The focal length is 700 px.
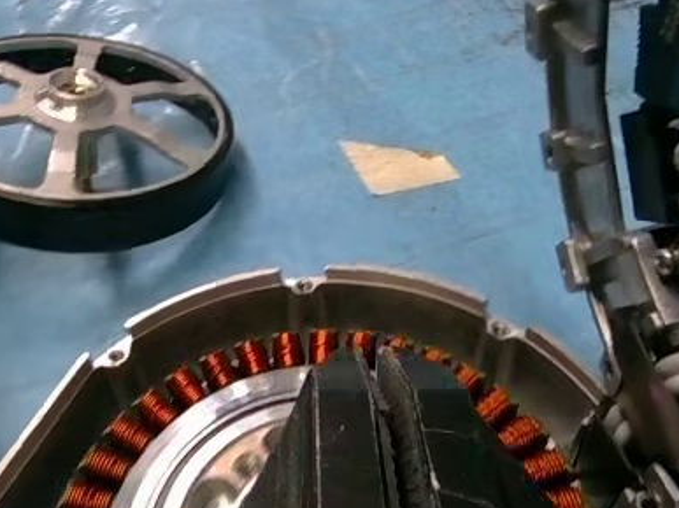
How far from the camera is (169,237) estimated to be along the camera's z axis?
6.82 inches

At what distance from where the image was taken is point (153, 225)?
0.550 feet

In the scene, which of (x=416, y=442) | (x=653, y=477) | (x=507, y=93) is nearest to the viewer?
(x=416, y=442)

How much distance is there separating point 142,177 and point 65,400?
8.5 centimetres

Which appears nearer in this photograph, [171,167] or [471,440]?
[471,440]

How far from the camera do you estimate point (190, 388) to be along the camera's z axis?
124 mm

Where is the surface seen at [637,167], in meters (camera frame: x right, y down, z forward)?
(0.038, -0.011, 0.093)

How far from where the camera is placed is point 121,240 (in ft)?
0.538

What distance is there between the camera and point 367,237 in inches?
7.11

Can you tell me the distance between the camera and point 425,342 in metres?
0.131

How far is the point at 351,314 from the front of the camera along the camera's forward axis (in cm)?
13.3

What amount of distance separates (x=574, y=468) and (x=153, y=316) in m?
0.076

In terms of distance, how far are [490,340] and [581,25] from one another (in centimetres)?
5.3

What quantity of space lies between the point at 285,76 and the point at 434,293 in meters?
0.136

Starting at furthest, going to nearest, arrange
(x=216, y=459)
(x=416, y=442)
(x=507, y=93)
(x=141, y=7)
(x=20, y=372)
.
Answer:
(x=141, y=7), (x=507, y=93), (x=20, y=372), (x=216, y=459), (x=416, y=442)

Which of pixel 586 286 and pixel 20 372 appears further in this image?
pixel 20 372

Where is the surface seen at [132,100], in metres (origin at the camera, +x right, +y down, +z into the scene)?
(-0.056, -0.041, 0.187)

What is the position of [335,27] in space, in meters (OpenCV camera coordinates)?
(-0.002, -0.084, 0.265)

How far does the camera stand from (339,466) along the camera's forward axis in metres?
0.067

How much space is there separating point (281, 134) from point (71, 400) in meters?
0.120

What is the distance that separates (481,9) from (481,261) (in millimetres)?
134

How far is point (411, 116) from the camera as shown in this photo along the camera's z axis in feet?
0.714

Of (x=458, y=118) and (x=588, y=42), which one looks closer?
(x=588, y=42)
